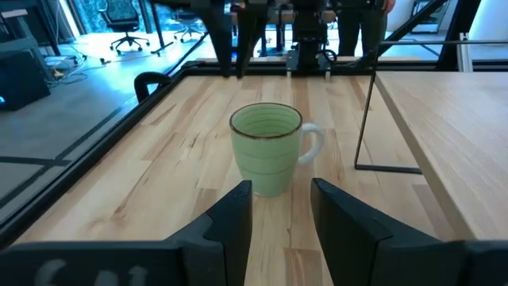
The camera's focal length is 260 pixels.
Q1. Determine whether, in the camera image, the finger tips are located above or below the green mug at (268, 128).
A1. Below.

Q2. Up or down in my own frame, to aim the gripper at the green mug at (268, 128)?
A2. Down.

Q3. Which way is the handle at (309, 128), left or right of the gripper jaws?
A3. Right.

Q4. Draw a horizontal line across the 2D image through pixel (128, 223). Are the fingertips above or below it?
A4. Above.

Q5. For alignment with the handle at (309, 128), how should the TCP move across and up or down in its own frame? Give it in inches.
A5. 2.4 in to the right, 1.6 in down.

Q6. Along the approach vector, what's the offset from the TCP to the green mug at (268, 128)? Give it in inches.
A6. About 9.7 in.

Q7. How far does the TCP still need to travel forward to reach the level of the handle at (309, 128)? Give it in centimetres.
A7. About 23.7 cm.

